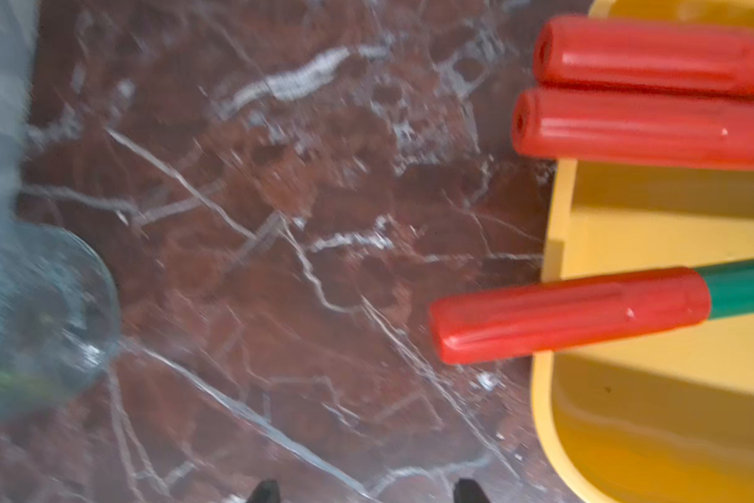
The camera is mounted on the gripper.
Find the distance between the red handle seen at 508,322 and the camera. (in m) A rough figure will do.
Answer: 0.16
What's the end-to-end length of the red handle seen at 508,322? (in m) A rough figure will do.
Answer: 0.11
